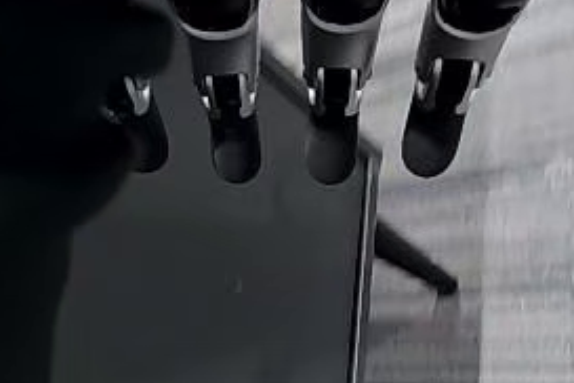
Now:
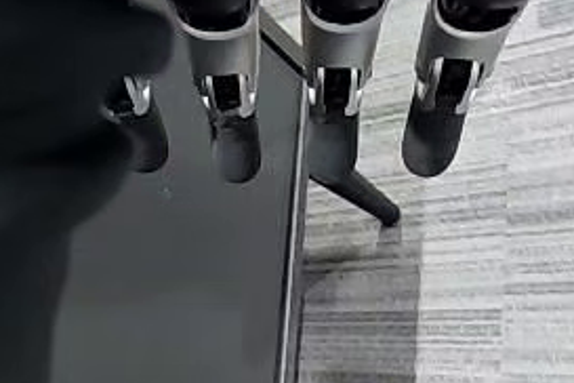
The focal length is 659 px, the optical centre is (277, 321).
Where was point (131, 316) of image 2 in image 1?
out of view
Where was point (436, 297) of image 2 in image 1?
[498, 371]
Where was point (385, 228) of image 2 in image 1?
[442, 297]
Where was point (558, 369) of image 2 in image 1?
out of view
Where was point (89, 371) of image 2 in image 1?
out of view
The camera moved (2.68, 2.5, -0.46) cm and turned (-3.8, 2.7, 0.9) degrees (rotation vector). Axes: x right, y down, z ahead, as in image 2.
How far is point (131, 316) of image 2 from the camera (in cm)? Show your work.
Match in image 1: out of view, so can't triangulate
Estimated depth ≈ 35.1 cm
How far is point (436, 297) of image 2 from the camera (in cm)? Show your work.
Match in image 1: (498, 371)
Lens distortion: small
With the camera's turn undone = (498, 371) rotated by (3.8, -2.7, -0.9) degrees = (464, 324)
Shift in x = 464 − 436 = 28 px
Pixels from centre = 464 − 277 = 187 px
Depth = (focal length × move right − pixels from centre × move ahead) / shift = (659 × 2.68 − 187 × (-0.46)) / 28 = (1766.12 − (-86.02)) / 28 = 1852.14 / 28 = 66.1 cm
